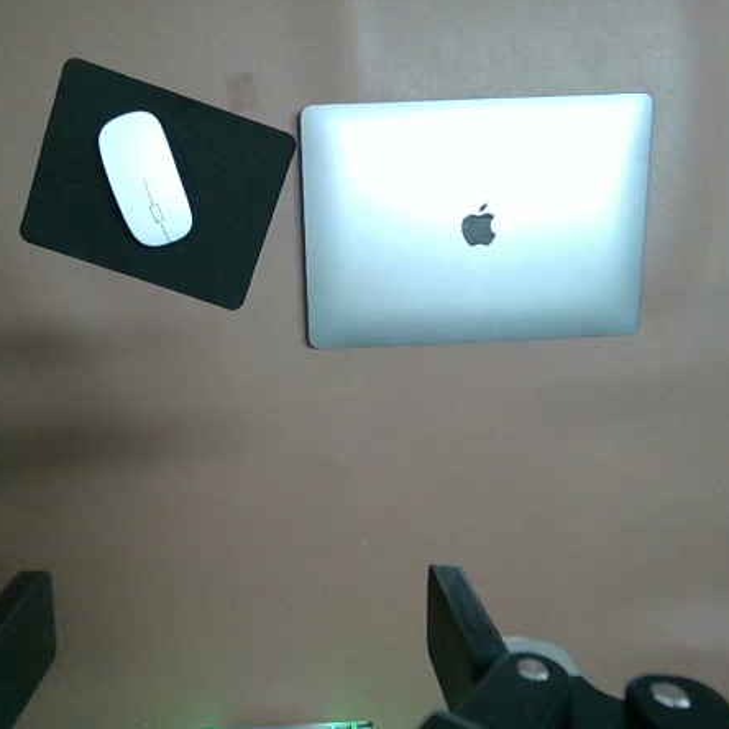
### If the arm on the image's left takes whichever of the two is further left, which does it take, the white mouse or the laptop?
the white mouse

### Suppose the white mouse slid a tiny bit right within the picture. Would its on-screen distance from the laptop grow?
no

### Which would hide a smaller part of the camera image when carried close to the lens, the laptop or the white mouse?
the white mouse

